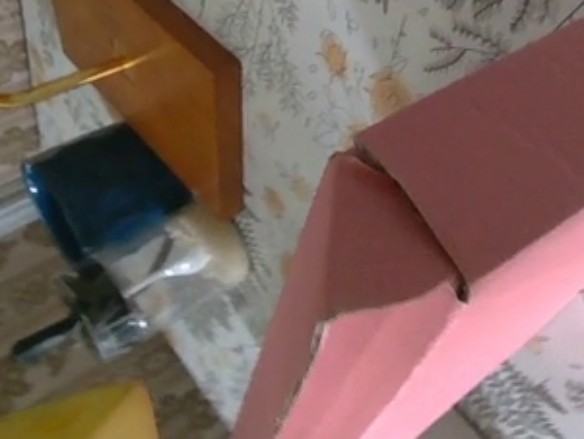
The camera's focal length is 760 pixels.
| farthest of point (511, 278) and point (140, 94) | point (140, 94) |
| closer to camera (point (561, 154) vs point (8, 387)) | point (561, 154) |
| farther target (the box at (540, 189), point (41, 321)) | point (41, 321) |
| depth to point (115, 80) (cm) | 52 |
